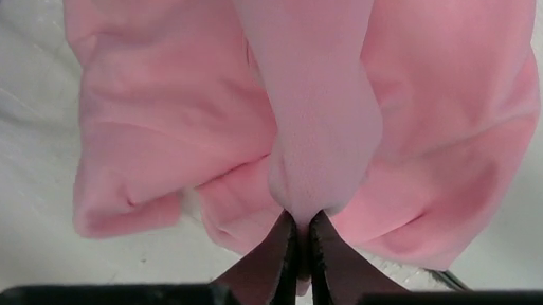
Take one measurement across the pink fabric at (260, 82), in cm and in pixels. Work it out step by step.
Actual span ≈ 27.3 cm
Edge pixels: (82, 82), (537, 82)
Span in the image = 537 − 82 = 455 px
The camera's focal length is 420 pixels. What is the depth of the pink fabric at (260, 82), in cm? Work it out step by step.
Distance = focal length × actual span ÷ span in the image = 420 × 27.3 ÷ 455 = 25.2 cm
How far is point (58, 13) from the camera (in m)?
0.254
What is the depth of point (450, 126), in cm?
25.3
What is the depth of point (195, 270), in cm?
33.7
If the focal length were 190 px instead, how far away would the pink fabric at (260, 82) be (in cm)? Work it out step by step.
Distance = focal length × actual span ÷ span in the image = 190 × 27.3 ÷ 455 = 11.4 cm
